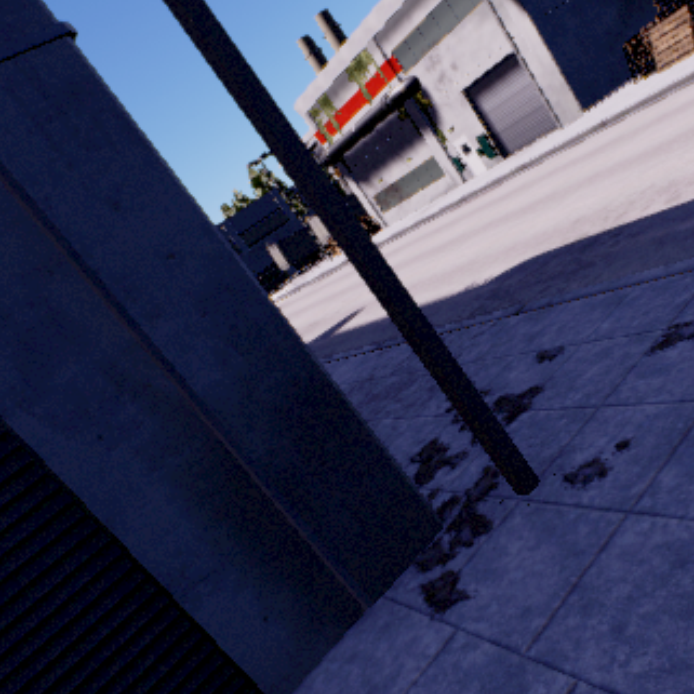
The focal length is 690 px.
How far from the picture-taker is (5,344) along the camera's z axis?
5.26 m

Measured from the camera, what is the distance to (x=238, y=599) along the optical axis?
564cm

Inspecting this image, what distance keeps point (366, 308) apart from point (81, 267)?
61.4 ft

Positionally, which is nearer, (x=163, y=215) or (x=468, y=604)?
(x=468, y=604)

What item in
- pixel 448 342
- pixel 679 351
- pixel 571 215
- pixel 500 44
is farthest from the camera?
pixel 500 44

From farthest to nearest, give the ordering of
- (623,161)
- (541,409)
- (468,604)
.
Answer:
(623,161) → (541,409) → (468,604)

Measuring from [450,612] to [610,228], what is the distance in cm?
960

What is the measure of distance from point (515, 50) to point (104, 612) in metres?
32.8

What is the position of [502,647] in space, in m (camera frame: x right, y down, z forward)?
(1.02, 1.93, 4.28)

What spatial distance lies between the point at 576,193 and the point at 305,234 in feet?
201

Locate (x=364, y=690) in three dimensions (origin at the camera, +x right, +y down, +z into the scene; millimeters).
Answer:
(155, 2452, 4905)

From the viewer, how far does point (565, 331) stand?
8487mm

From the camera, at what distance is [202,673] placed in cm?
580

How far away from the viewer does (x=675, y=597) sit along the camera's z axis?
11.9ft

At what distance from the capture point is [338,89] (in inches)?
1885

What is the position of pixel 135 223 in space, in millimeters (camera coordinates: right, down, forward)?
(-1498, -901, 5480)

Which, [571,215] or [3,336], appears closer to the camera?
[3,336]

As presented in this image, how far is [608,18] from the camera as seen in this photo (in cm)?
3519

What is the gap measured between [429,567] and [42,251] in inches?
150

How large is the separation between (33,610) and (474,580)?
10.6 feet

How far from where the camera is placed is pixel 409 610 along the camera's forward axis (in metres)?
5.39

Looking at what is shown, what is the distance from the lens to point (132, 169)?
5.52 metres

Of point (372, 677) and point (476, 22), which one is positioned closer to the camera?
point (372, 677)
